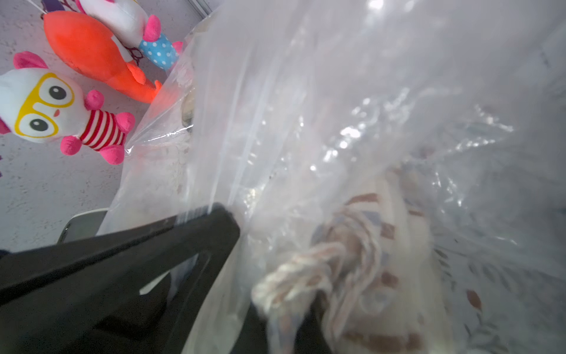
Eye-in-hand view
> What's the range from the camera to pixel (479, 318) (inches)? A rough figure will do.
approximately 5 inches
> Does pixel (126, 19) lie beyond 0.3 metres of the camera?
yes
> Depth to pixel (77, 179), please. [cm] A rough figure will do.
approximately 44 centimetres
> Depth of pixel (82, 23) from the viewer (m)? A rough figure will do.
approximately 0.35 metres
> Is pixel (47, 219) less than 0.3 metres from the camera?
no
